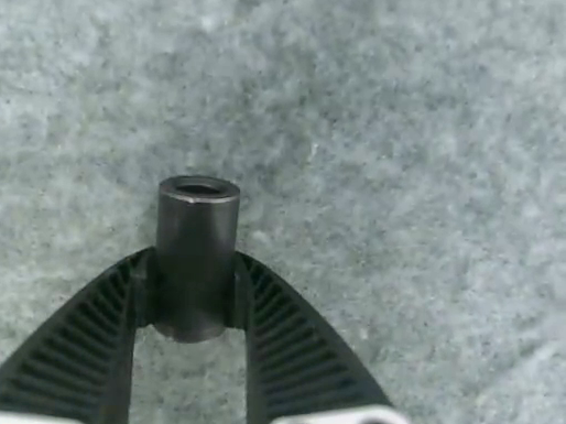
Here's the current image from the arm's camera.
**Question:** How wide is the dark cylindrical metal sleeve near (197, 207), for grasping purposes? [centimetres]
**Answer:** Approx. 1.8 cm

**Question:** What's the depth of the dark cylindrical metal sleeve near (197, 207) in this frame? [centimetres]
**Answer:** Approx. 10.9 cm

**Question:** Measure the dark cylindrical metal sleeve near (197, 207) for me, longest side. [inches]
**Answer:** Approx. 1.5 in

